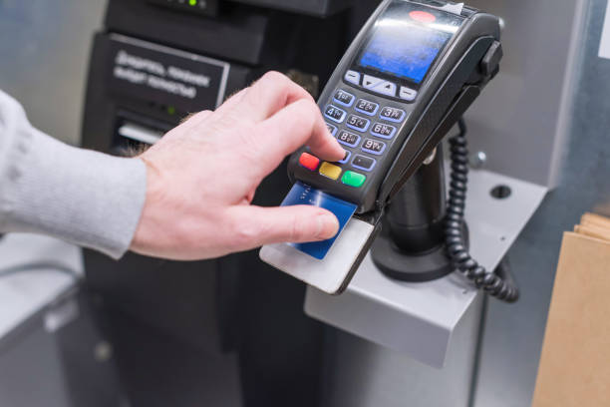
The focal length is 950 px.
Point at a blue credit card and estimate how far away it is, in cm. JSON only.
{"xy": [320, 202], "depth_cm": 76.8}
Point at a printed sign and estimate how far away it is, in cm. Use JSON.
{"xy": [165, 75], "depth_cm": 105.0}
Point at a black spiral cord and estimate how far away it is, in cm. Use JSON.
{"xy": [457, 226], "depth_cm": 90.8}
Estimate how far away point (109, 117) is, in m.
1.105
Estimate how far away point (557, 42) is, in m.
0.913
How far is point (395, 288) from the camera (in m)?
0.916
